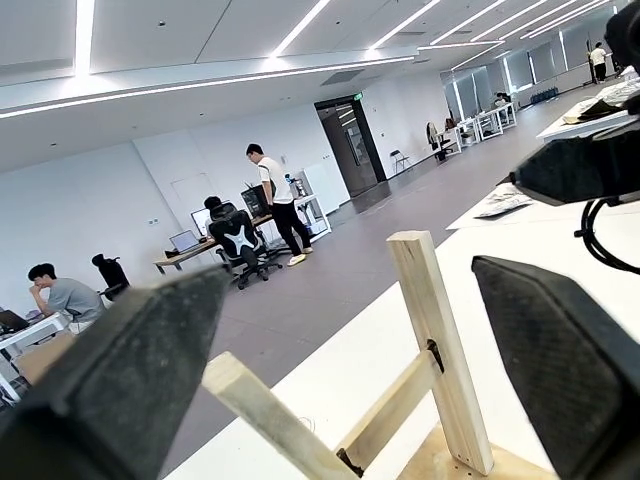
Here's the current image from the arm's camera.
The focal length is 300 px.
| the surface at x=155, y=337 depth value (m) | 0.064 |
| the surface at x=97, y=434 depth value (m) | 0.052 |
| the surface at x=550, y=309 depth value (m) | 0.065 |
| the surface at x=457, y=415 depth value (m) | 0.239 |
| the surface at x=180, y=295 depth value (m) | 0.071 |
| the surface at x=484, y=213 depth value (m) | 0.844 |
